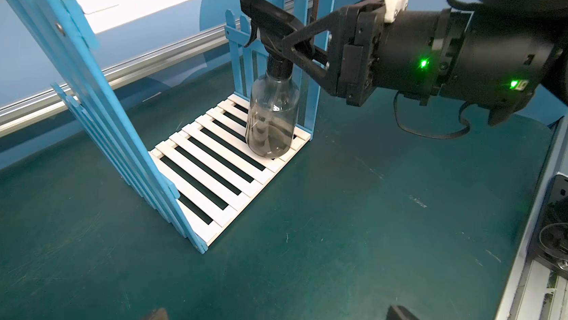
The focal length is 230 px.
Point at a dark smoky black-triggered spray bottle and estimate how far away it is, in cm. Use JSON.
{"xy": [273, 119], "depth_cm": 33.1}
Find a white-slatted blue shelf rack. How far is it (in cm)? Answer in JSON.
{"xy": [111, 126], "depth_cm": 17.3}
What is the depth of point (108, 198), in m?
0.356
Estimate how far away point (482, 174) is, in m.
0.400
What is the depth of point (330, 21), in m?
0.200
